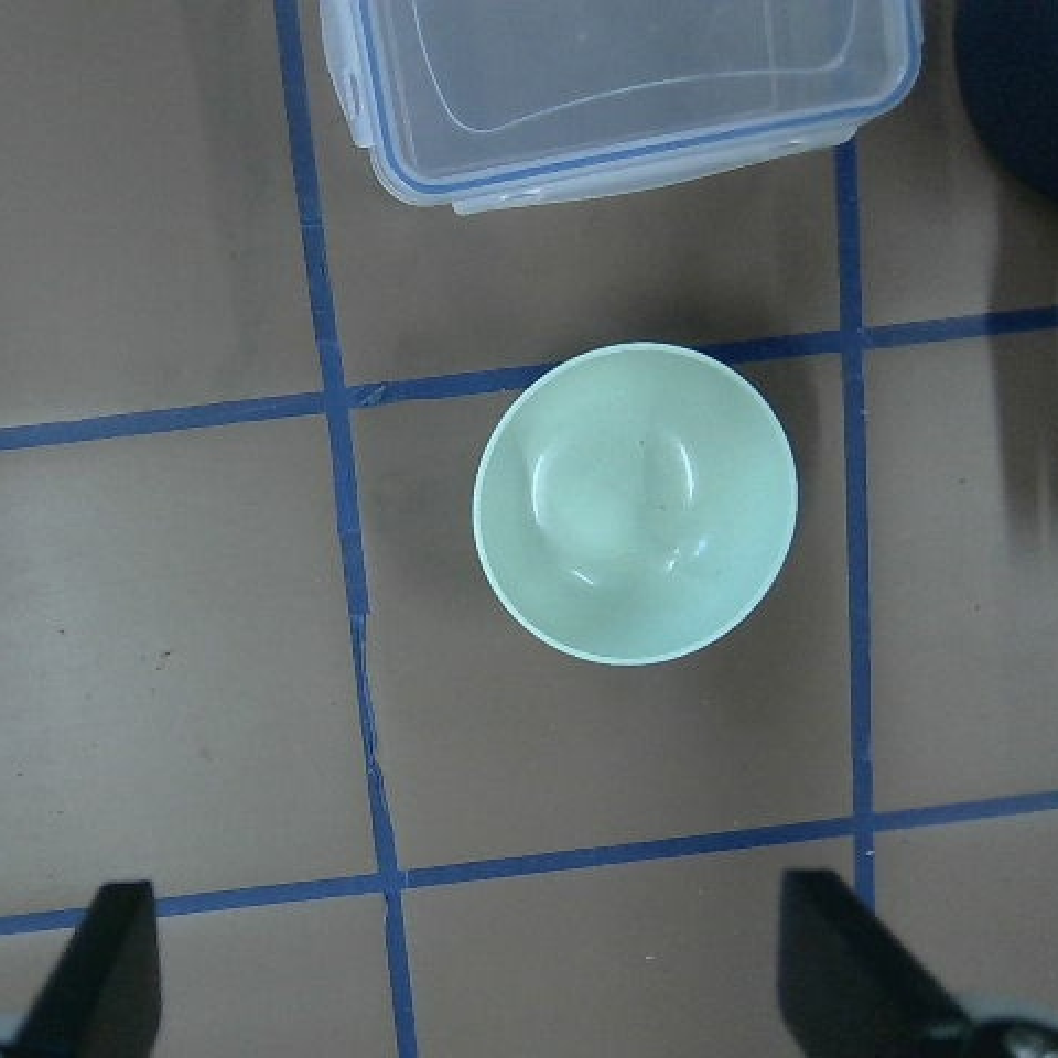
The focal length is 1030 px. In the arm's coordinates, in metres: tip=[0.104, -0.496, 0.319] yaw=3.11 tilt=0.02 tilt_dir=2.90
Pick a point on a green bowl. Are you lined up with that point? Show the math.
Green bowl: at (638, 501)
Where the gripper would land: (397, 571)
Gap right in the image ≈ 0.112 m
Gap up in the image ≈ 0.032 m
Image right, in the arm's axes = (cos(yaw), sin(yaw)) = (cos(3.11), sin(3.11)) = (-1.000, 0.032)
Image up, in the arm's axes = (-sin(yaw), cos(yaw)) = (-0.032, -1.000)
Move = gap right · image right + gap up · image up = 0.112 · (-1.000, 0.032) + 0.032 · (-0.032, -1.000) = (-0.113, -0.028) m
Goal = tip + move = (0.104, -0.496) + (-0.113, -0.028) = (-0.009, -0.524) m
Length of the move = √((-0.113)² + (-0.028)²) = 0.116 m
Lined up (within 0.02 m)? 0.116 ≥ 0.02, so no
